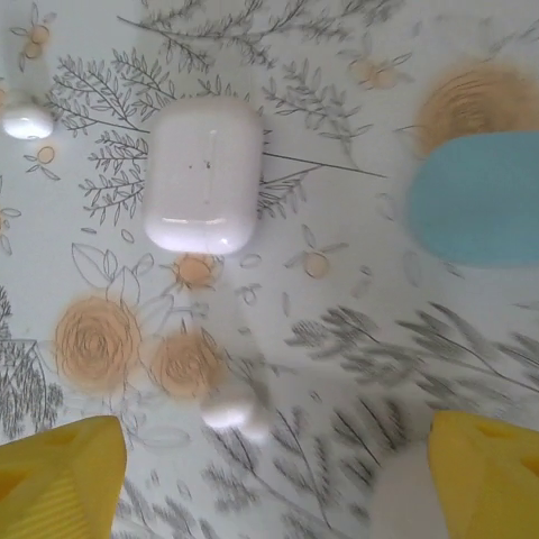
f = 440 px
the closed white charging case seen at [203, 174] height off gripper centerline, wrist view: Up 1.4 inches.
distance camera to the closed pale blue case seen at [512, 197]: 5.2 inches.
fingertip-to-lone white earbud distance: 6.8 inches.
the closed pale blue case seen at [512, 197] vertical misalignment, end effector frame: Up 1.4 inches.
the closed white charging case seen at [203, 174] approach depth from the jaw tips: 3.4 inches.
TCP lateral offset to the closed pale blue case seen at [512, 197]: Right 2.8 inches.
